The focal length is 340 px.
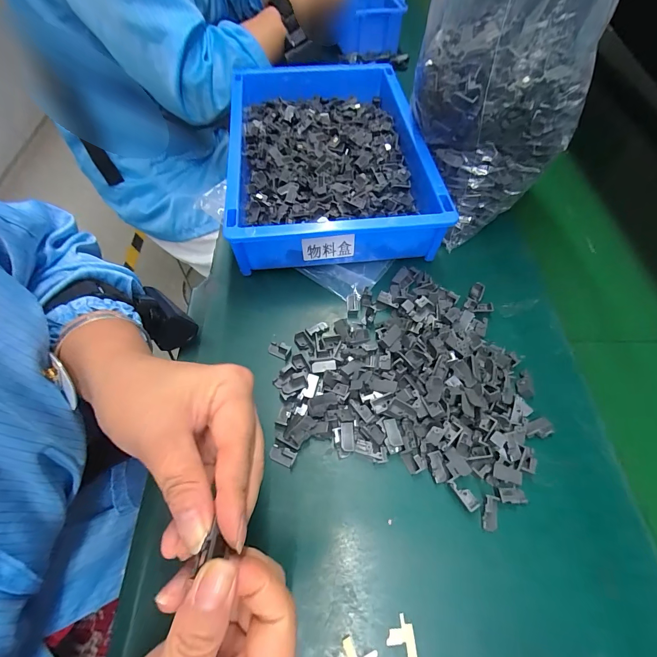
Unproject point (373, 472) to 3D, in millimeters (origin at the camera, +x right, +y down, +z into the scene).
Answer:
(34, 110, 259)

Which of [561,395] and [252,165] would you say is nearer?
[561,395]

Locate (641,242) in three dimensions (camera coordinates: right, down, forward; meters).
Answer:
(0.543, -0.149, 0.590)

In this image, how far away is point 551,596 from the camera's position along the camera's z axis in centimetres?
21.9

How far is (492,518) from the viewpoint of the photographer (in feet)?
0.783

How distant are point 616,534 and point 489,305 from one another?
0.193 metres

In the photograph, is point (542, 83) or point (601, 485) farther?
point (542, 83)

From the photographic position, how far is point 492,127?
0.306 meters

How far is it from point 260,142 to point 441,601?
463 mm

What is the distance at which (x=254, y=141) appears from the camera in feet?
1.312

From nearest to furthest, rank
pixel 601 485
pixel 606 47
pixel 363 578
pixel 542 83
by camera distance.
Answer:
pixel 363 578 → pixel 601 485 → pixel 542 83 → pixel 606 47

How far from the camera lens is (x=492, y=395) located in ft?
0.900

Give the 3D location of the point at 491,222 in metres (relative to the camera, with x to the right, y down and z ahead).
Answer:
(0.183, -0.119, 0.381)

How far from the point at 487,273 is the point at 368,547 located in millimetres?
287

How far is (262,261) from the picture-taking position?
336 mm

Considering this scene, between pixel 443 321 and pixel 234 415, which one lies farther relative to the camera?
pixel 443 321

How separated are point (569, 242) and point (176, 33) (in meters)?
0.568

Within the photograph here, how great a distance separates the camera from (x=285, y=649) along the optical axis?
13.7 cm

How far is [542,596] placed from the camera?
0.219 meters

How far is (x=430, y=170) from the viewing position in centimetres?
34.6

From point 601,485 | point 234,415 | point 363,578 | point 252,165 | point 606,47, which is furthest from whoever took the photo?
point 606,47

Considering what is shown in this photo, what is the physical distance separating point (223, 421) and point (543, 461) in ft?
0.799

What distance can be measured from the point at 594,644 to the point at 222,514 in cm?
24.6
